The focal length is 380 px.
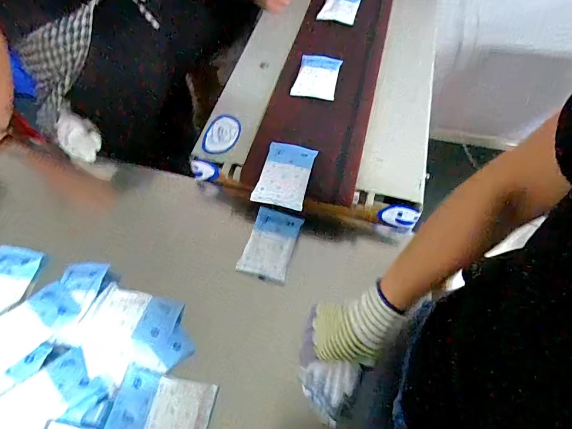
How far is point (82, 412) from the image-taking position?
53.1 cm

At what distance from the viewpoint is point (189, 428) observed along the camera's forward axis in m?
0.53

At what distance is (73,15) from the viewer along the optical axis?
73.0 centimetres

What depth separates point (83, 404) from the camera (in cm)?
53.7

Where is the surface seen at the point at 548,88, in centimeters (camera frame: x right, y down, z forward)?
(35.2, -16.9, 50.7)

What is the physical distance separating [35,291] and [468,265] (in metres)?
0.68

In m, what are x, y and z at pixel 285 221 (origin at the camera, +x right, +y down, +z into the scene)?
(-0.001, 0.014, 0.711)

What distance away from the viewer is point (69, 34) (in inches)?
29.04

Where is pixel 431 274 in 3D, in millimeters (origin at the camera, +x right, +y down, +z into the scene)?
(169, 70, 439)

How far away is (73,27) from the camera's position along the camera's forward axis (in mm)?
736

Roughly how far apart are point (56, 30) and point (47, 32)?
0.69 inches

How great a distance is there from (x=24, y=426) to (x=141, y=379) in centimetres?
15.6

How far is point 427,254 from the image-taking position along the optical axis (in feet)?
1.43

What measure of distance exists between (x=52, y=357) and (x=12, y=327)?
0.09 meters

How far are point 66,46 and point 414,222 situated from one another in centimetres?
75.6

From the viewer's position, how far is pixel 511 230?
1.273ft

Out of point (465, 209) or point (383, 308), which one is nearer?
point (465, 209)

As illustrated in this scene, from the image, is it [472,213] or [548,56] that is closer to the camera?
[472,213]

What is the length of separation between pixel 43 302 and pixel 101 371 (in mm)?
161

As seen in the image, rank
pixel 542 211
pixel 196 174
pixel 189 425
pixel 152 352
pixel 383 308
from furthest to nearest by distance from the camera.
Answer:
pixel 196 174 > pixel 152 352 > pixel 189 425 > pixel 383 308 > pixel 542 211

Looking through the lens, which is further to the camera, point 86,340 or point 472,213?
point 86,340

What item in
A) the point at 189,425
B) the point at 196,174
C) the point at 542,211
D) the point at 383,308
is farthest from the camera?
the point at 196,174

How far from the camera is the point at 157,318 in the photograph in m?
0.61
